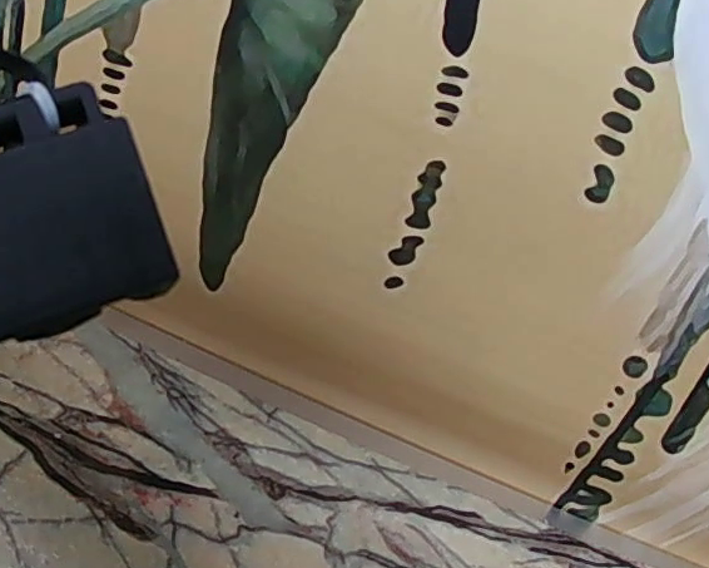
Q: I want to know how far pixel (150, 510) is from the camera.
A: 40.6 cm.
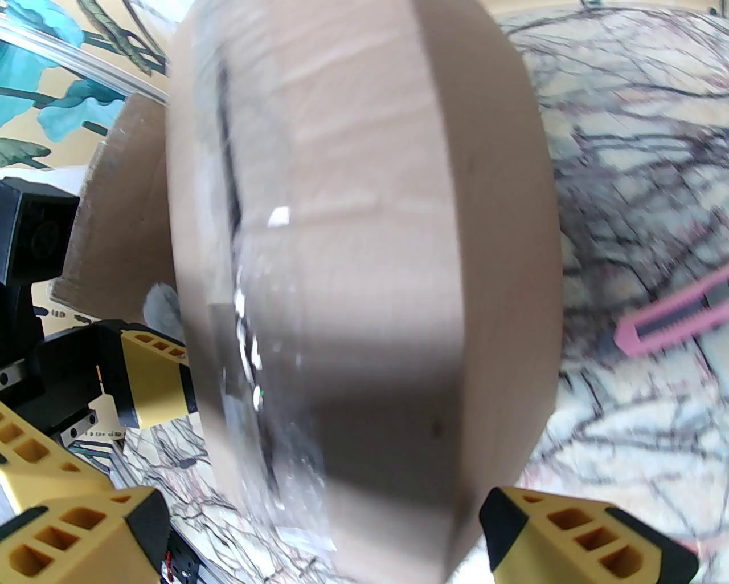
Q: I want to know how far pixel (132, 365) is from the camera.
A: 18.5 cm.
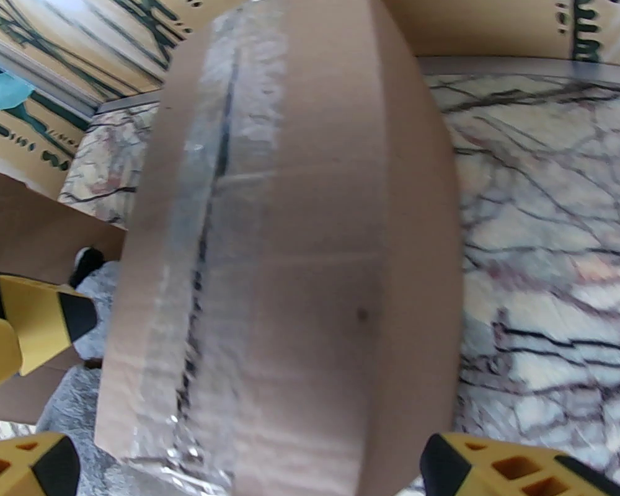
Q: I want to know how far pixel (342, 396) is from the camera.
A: 11.0 cm.
